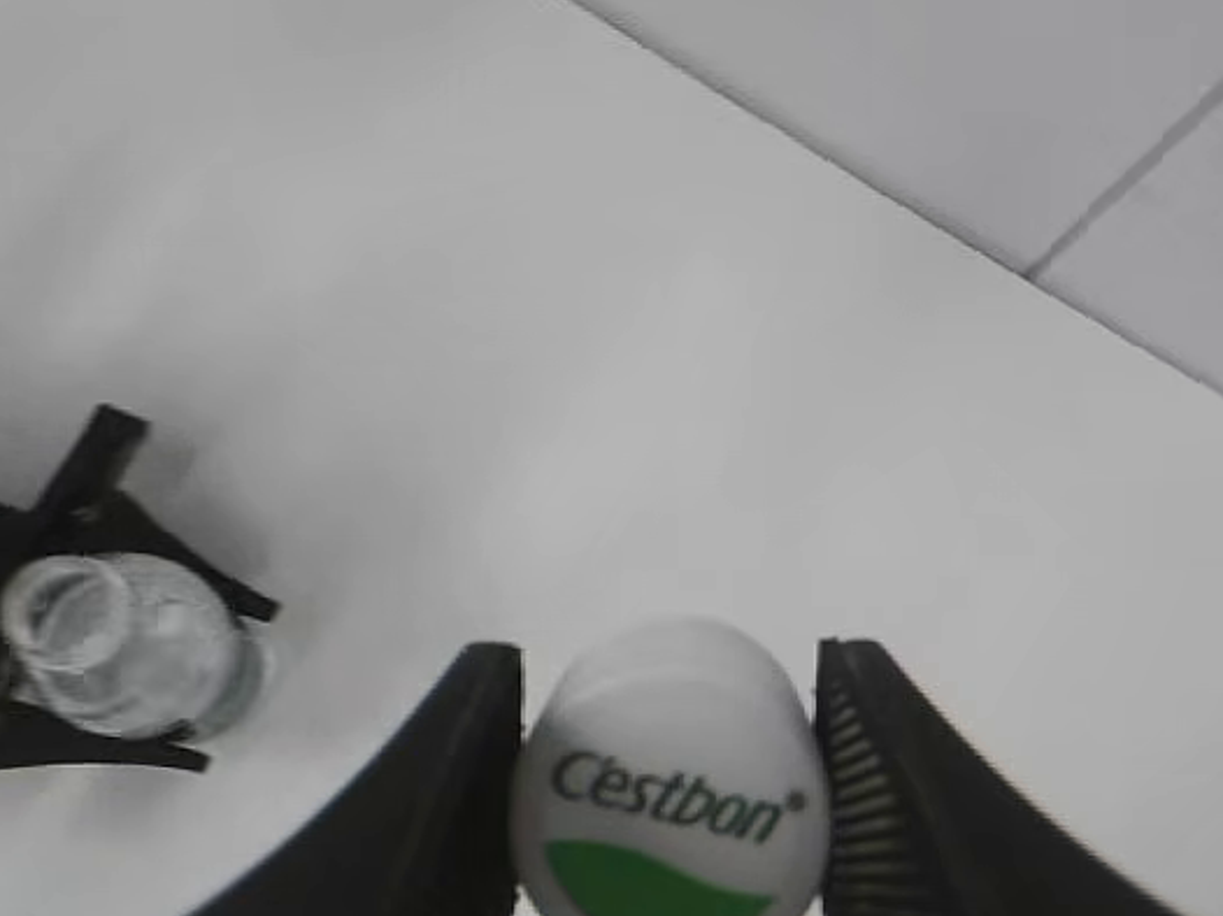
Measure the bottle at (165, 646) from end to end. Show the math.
Real span ~ 8.6 cm
Edges: (10, 646), (254, 646)
Span in the image = 254 - 10 = 244 px
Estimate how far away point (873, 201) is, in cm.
60.0
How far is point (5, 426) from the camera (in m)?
0.484
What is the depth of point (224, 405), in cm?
50.5
